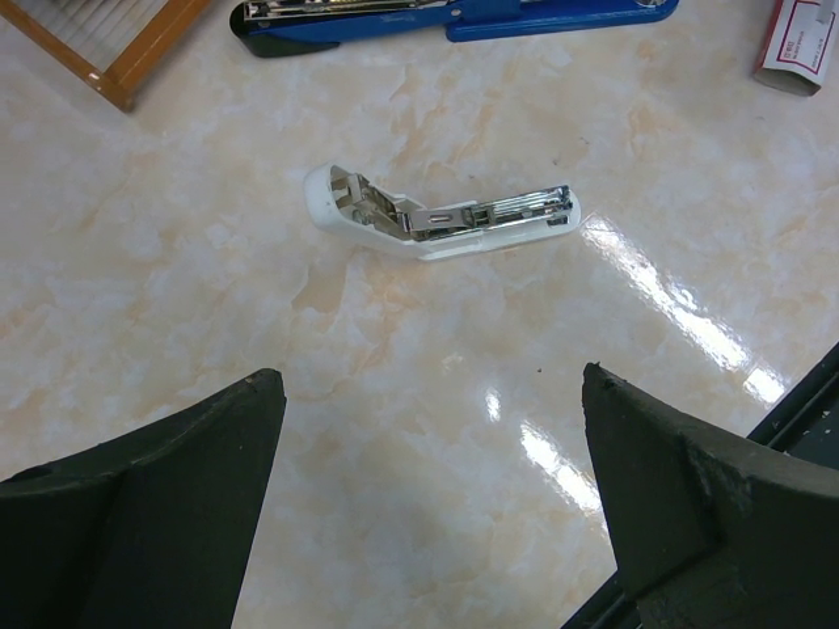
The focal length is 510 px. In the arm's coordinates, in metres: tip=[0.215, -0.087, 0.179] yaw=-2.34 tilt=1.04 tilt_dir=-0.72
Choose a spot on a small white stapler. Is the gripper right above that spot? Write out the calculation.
Small white stapler: at (350, 209)
Going straight down, the gripper lands at: (455, 391)
Offset right in the image ~ -0.040 m
Offset up in the image ~ 0.078 m
Image right, in the arm's axes = (cos(yaw), sin(yaw)) = (cos(-2.34), sin(-2.34)) = (-0.696, -0.718)
Image up, in the arm's axes = (-sin(yaw), cos(yaw)) = (0.718, -0.696)
Move = offset right * image right + offset up * image up = -0.040 * (-0.696, -0.718) + 0.078 * (0.718, -0.696) = (0.084, -0.026) m
New position = tip + move = (0.215, -0.087) + (0.084, -0.026) = (0.299, -0.113) m
Distance to move = sqrt(0.084**2 + (-0.026)**2) = 0.088 m
Lined up (within 0.02 m)? 0.088 >= 0.02, so no
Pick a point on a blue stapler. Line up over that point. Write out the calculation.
Blue stapler: at (275, 26)
Going straight down, the gripper lands at: (455, 391)
Offset right in the image ~ -0.110 m
Offset up in the image ~ 0.229 m
Image right, in the arm's axes = (cos(yaw), sin(yaw)) = (cos(-2.34), sin(-2.34)) = (-0.696, -0.718)
Image up, in the arm's axes = (-sin(yaw), cos(yaw)) = (0.718, -0.696)
Move = offset right * image right + offset up * image up = -0.110 * (-0.696, -0.718) + 0.229 * (0.718, -0.696) = (0.241, -0.080) m
New position = tip + move = (0.215, -0.087) + (0.241, -0.080) = (0.456, -0.167) m
Distance to move = sqrt(0.241**2 + (-0.080)**2) = 0.254 m
Lined up before the move (within 0.02 m)? 0.254 >= 0.02, so no
